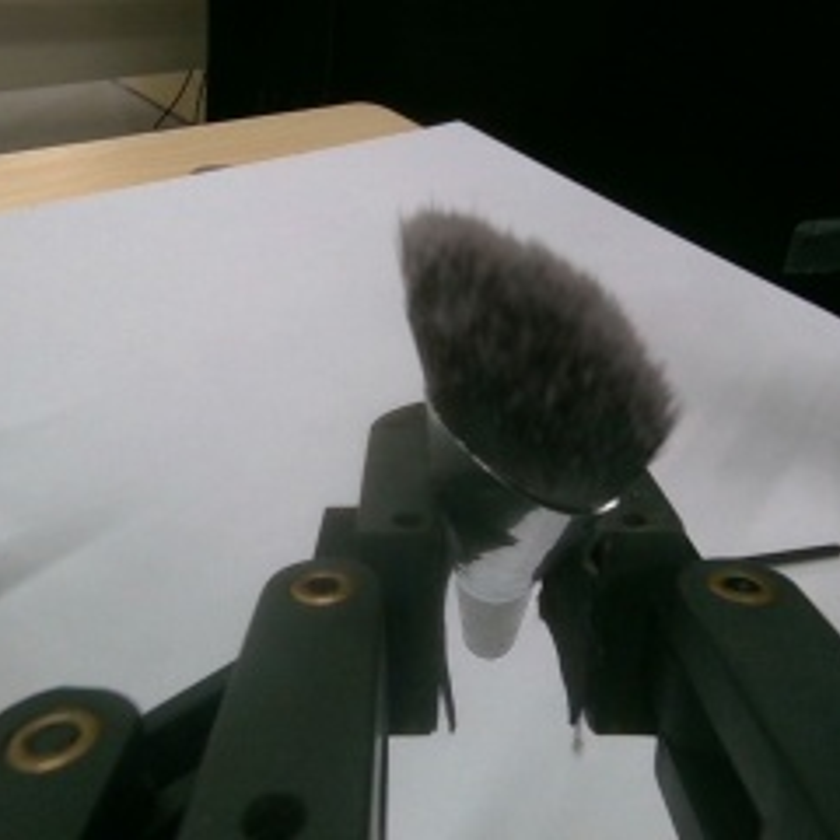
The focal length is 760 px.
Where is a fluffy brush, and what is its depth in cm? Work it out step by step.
Pixel: (547, 393)
Opposite edges: (446, 423), (589, 280)
Apparent size = sqrt((589 - 446)^2 + (423 - 280)^2) = 202 px
True size: about 1.9 cm
Depth = focal length * true size / apparent size = 760 * 1.9 / 202 = 7.1 cm
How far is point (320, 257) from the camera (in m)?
0.446
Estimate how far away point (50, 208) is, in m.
0.413
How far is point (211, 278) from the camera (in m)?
0.401
